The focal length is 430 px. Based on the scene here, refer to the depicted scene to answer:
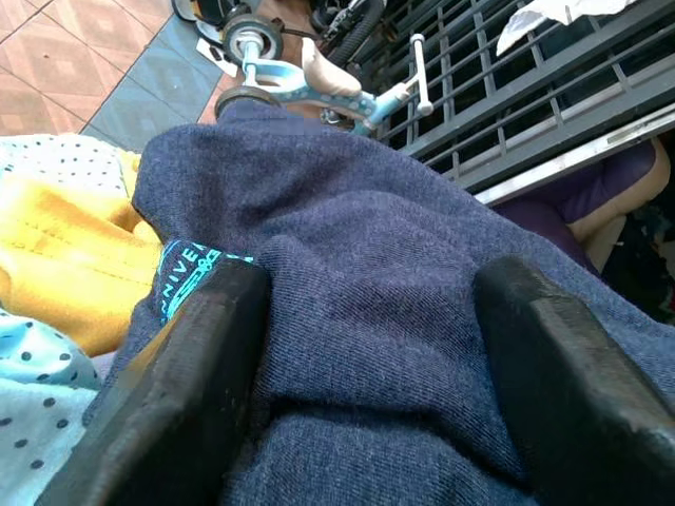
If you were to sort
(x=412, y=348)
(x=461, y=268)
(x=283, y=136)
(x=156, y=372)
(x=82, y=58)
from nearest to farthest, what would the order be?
(x=156, y=372) → (x=412, y=348) → (x=461, y=268) → (x=283, y=136) → (x=82, y=58)

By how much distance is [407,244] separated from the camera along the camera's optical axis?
105mm

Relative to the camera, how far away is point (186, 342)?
6.6 centimetres

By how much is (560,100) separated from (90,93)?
42.82 inches

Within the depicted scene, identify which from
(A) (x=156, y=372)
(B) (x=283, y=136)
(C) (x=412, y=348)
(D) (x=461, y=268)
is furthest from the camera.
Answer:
(B) (x=283, y=136)

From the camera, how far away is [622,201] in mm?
1301

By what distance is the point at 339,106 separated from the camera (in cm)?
127.9

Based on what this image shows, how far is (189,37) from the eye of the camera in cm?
119.6

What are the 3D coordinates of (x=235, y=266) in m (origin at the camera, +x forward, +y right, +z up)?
(0.089, -0.021, -0.004)

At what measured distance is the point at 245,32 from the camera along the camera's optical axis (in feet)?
4.00

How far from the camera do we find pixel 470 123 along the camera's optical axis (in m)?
1.16

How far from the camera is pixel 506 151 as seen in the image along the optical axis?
1.11 metres

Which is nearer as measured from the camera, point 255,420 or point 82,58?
point 255,420

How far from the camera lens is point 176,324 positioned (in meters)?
0.07

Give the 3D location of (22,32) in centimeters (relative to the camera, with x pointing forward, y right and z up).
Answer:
(88.3, -64.2, 44.2)

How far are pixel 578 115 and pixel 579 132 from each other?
0.161 ft

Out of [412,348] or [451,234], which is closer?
[412,348]

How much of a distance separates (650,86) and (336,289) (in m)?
1.06

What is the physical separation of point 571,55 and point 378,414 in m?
1.19

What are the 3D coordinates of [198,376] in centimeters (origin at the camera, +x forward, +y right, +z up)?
(6.2, -2.0, -1.9)

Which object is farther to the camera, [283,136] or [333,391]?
[283,136]

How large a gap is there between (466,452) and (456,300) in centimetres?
3.1

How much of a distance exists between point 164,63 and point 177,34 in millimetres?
134
